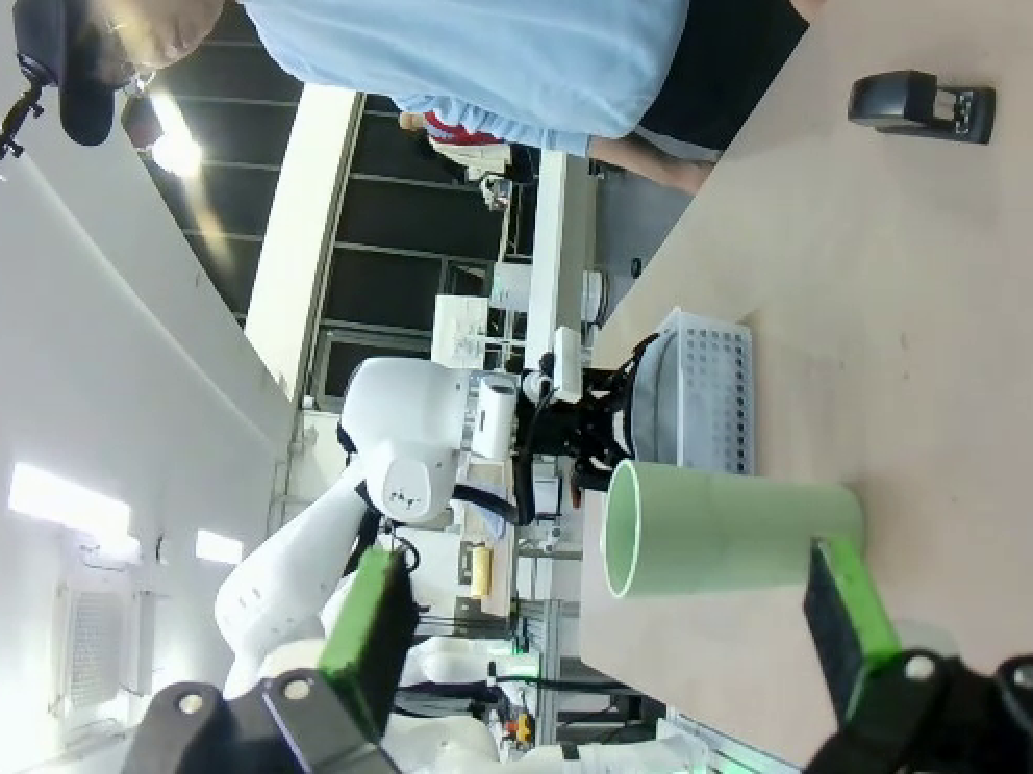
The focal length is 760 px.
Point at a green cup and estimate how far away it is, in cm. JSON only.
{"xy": [725, 531], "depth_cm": 43.1}
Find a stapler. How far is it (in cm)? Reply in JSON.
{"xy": [919, 105], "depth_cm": 35.9}
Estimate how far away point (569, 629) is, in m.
2.658
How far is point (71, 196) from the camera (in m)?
2.338
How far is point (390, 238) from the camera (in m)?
6.002
